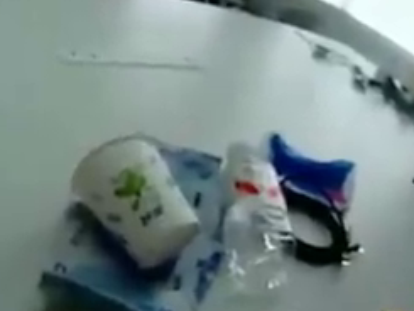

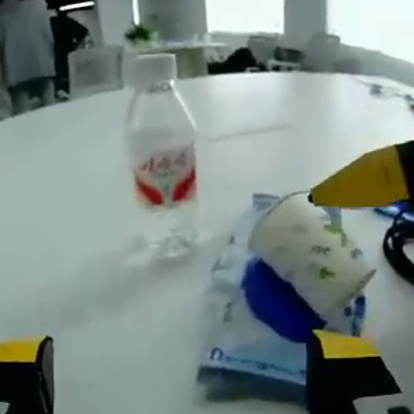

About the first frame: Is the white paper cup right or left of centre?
Left
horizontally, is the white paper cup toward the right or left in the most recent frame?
Right
